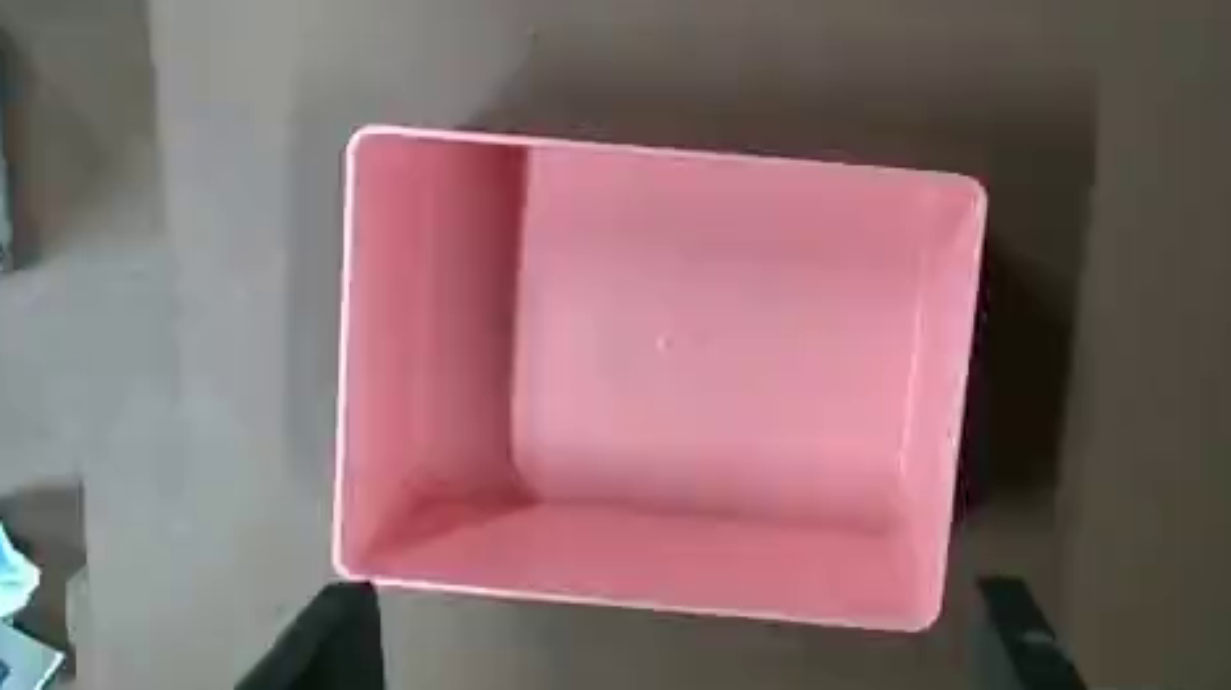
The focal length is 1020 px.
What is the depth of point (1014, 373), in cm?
61.5
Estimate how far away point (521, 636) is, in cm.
64.0
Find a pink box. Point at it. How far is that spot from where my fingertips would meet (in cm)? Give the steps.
Where the fingertips would meet: at (685, 588), depth ≈ 15.6 cm
Pink box: at (657, 376), depth ≈ 62.0 cm
Forward = object depth − fingertip depth = 62.0 − 15.6 = 46.4 cm
Right of the fingertips ≈ -4.2 cm
Down from the fingertips ≈ 3.3 cm
Total distance = √(forward² + right² + down²) = √(46.4² + (-4.2)² + 3.3²) = 46.7 cm
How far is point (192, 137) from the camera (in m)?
0.611
